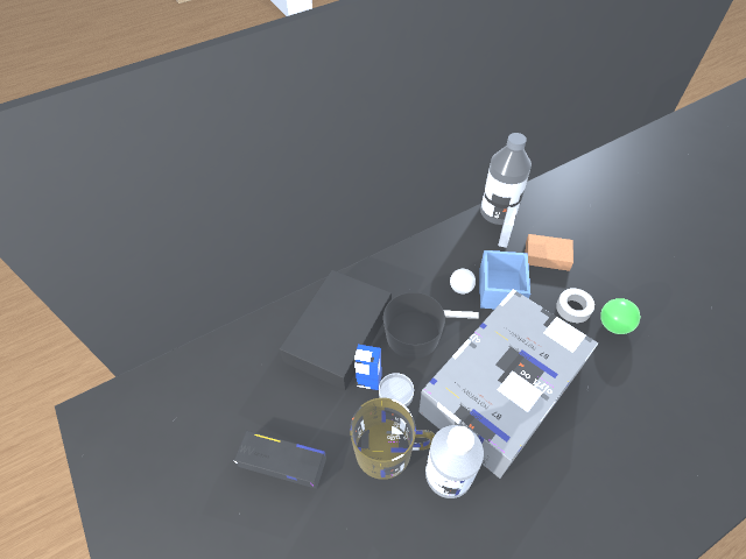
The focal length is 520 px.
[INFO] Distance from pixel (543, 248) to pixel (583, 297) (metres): 0.111 metres
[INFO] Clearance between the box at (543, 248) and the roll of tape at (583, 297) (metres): 0.051 metres
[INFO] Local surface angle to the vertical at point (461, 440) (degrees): 90 deg
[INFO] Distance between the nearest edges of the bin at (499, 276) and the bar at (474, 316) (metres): 0.012 metres
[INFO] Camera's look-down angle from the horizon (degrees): 54 deg
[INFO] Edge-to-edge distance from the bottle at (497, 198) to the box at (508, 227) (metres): 0.012 metres
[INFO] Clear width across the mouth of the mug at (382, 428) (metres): 0.080 metres
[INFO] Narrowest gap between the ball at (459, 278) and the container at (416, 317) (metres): 0.061 metres
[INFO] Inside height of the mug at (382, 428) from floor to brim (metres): 0.086 metres
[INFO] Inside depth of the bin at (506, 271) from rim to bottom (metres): 0.047 metres
